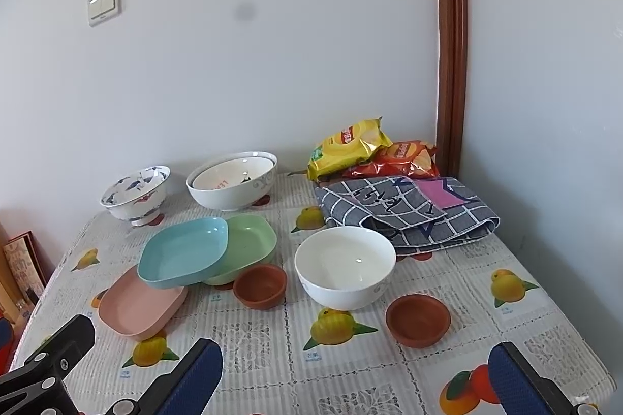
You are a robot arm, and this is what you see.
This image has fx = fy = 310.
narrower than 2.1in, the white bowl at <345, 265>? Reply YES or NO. NO
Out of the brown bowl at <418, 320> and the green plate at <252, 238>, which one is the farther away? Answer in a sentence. It would be the green plate.
